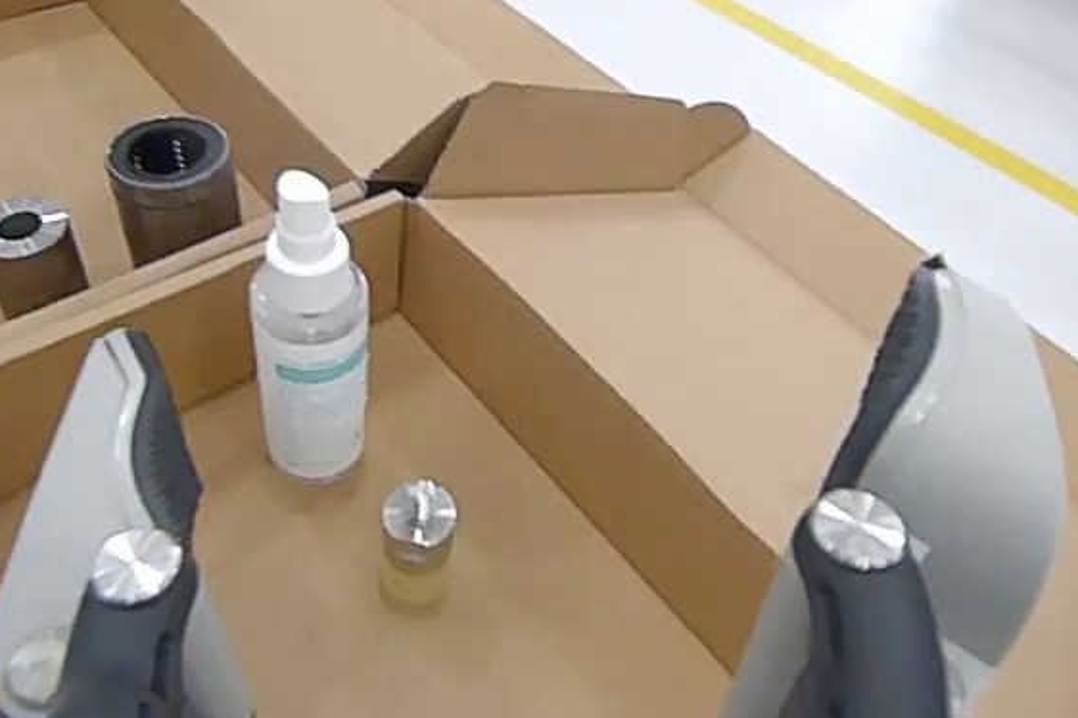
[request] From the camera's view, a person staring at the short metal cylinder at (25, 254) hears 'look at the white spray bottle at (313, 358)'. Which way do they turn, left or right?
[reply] right
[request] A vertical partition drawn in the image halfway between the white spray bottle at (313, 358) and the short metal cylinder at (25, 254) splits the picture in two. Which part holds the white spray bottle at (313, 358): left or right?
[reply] right
